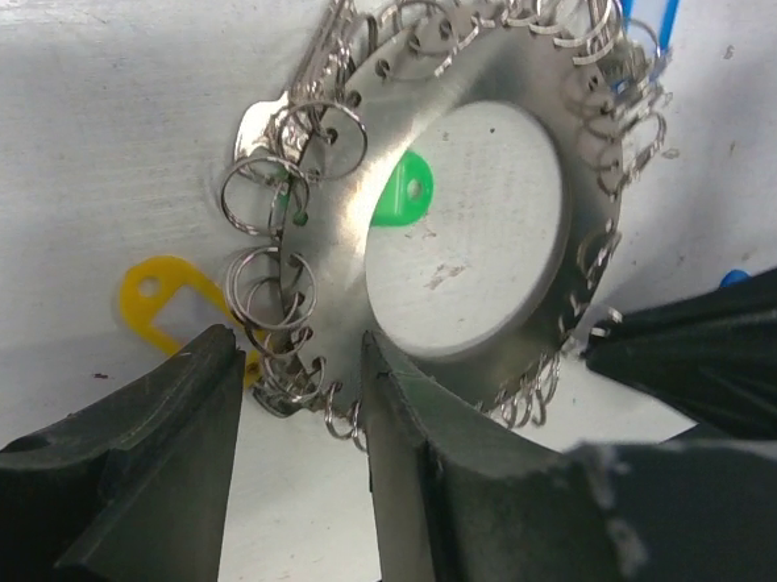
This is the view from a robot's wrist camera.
<question>Should I tell a person facing the camera to turn to their left from the green tag located at x=407, y=194 to find the yellow tag located at x=162, y=273?</question>
<answer>no</answer>
<question>Should a planner that only sees the right half of the picture be able to grasp the yellow tag located at x=162, y=273?</question>
<answer>no</answer>
